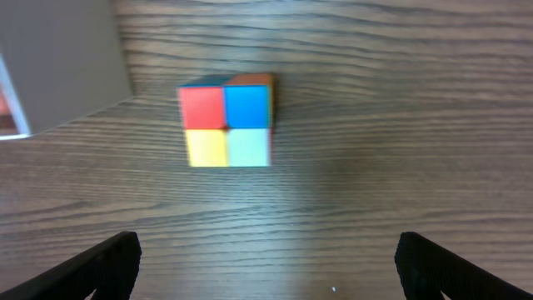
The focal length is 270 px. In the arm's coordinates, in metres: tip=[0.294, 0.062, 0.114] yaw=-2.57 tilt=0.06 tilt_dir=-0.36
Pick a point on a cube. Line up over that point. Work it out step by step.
Cube: pixel (248, 141)
Where the gripper would land: (268, 161)
Gap right in the image: about -0.012 m
Gap up in the image: about 0.013 m
Image right, in the arm's axes = (cos(yaw), sin(yaw)) = (cos(-2.57), sin(-2.57)) = (-0.841, -0.541)
Image up, in the arm's axes = (-sin(yaw), cos(yaw)) = (0.541, -0.841)
Move = gap right * image right + gap up * image up = -0.012 * (-0.841, -0.541) + 0.013 * (0.541, -0.841) = (0.017, -0.004) m
New position = tip + move = (0.294, 0.062) + (0.017, -0.004) = (0.311, 0.058) m
Length of the move = sqrt(0.017^2 + (-0.004)^2) = 0.017 m
Lined up to begin with (within 0.02 m)? 0.017 < 0.02, so yes
